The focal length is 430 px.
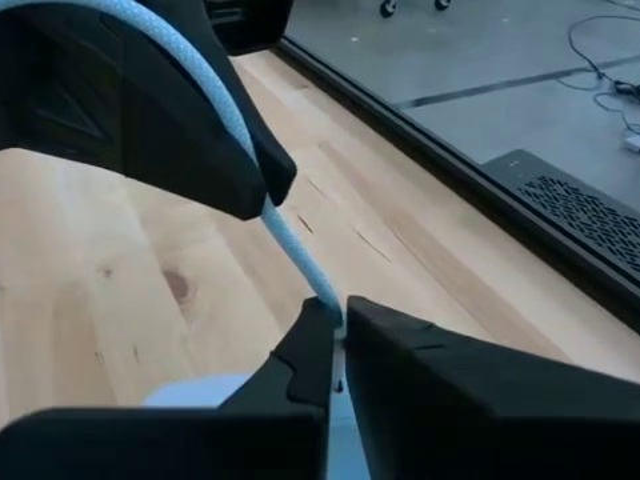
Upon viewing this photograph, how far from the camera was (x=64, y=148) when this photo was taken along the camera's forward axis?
9.5 centimetres

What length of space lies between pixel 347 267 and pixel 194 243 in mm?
92

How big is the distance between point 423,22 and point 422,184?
8.998ft

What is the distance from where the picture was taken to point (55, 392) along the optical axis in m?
0.180

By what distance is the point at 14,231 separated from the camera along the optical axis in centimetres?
24.3

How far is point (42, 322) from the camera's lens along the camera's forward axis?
20.3 centimetres

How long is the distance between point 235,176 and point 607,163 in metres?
2.020

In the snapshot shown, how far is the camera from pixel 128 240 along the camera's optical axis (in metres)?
0.248

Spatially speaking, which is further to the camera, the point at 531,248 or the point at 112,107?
the point at 531,248

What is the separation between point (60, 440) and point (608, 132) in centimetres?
230.1

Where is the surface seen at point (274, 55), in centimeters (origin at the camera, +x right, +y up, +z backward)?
(-5.0, 19.9, -46.3)

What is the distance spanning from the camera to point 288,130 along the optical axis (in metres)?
0.356

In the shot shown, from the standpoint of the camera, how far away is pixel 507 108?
1.979m

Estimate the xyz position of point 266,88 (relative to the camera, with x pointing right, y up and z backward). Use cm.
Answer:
(-5.1, 14.2, -40.4)

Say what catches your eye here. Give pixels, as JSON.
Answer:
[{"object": "cable", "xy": [316, 274]}]

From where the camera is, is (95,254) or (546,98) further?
(546,98)

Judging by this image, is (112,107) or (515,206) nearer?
(112,107)

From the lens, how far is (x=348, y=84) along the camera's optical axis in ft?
1.355
